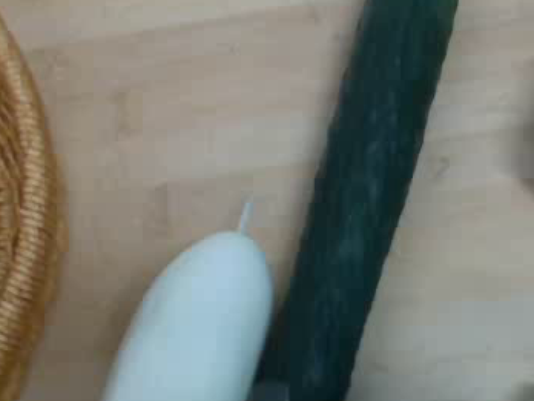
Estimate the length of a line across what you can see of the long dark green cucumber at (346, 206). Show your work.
True size ≈ 3.5 cm
Opposite edges: (312, 196), (397, 221)
Size in pixels = √((397 - 312)² + (221 - 196)²) = 89 px
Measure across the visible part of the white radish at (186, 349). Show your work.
True size ≈ 5.0 cm
Opposite edges: (125, 334), (255, 367)
Size in pixels = √((255 - 125)² + (367 - 334)²) = 134 px
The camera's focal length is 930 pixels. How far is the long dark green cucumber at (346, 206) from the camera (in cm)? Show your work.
Depth = focal length × true size / size in pixels = 930 × 3.5 / 89 = 36.6 cm
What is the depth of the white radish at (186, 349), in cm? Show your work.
Depth = focal length × true size / size in pixels = 930 × 5.0 / 134 = 34.7 cm
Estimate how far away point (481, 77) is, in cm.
39.6
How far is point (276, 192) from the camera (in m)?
0.40
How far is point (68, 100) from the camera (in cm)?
41.1
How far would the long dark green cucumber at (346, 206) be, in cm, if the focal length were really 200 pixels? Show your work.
Depth = focal length × true size / size in pixels = 200 × 3.5 / 89 = 7.9 cm
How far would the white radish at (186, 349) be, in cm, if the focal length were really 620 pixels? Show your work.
Depth = focal length × true size / size in pixels = 620 × 5.0 / 134 = 23.1 cm
